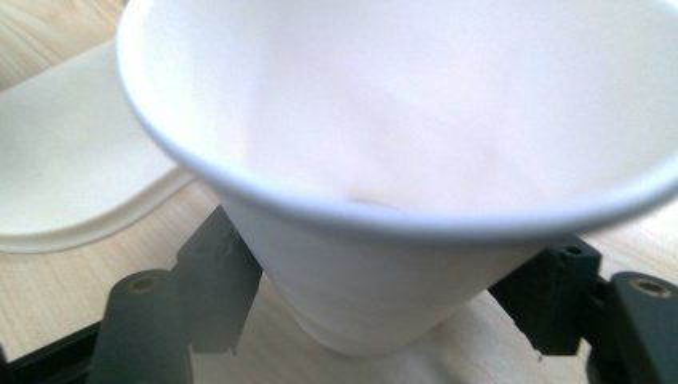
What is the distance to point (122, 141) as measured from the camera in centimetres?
14.9

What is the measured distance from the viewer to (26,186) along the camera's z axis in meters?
0.135

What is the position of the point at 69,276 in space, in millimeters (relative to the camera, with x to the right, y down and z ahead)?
(-95, 30, 122)

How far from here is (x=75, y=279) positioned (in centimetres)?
12.1

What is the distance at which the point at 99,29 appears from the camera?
0.706ft

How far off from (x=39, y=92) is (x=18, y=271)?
0.306 feet

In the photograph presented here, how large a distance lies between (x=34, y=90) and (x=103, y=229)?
0.314ft

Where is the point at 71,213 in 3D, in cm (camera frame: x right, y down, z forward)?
(-9.9, 0.8, 12.8)

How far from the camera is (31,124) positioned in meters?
0.153

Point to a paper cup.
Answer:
(400, 160)

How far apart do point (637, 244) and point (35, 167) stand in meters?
0.239

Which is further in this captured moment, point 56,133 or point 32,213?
point 56,133

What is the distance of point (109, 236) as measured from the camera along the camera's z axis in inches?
5.07

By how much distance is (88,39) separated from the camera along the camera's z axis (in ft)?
0.685

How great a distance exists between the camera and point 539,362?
4.21 inches

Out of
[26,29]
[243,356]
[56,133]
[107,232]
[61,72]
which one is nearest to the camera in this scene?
[243,356]

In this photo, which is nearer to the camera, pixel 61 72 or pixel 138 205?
pixel 138 205
